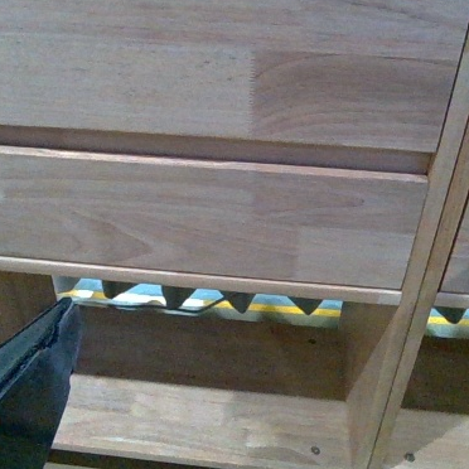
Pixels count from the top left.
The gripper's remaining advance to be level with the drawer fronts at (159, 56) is 34.7 centimeters.
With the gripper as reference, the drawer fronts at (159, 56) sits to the left.
